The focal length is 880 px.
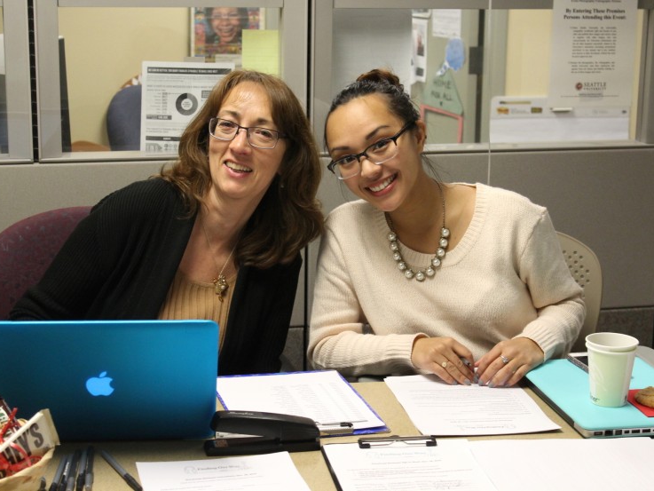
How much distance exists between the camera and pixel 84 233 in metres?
1.91

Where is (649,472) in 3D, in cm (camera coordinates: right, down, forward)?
(50, 35, 136)

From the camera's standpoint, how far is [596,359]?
5.10ft

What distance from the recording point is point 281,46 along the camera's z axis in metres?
2.85

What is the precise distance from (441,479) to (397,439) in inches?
5.7

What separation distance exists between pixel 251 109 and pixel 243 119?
28 mm

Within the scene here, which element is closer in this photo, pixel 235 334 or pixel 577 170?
pixel 235 334

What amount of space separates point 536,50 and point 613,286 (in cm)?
91

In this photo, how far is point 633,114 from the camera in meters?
3.16

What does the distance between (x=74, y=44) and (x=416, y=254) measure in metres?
1.41

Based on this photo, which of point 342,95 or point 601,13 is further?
point 601,13

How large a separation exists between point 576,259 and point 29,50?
1.72 m

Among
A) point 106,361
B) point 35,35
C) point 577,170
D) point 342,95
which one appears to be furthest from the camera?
point 577,170

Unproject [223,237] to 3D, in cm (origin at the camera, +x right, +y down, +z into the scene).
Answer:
(-24, -2, 205)

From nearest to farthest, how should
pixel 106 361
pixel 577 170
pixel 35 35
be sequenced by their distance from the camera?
pixel 106 361
pixel 35 35
pixel 577 170

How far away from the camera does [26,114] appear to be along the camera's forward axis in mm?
2695

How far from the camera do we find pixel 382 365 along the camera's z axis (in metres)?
1.82

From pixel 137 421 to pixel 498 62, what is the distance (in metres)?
2.21

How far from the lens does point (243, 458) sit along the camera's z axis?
4.63ft

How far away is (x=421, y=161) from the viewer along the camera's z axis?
2.10 m

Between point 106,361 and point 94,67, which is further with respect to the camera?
point 94,67

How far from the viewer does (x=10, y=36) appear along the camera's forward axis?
2630mm

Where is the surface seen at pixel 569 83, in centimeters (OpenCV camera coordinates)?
(86, -57, 310)
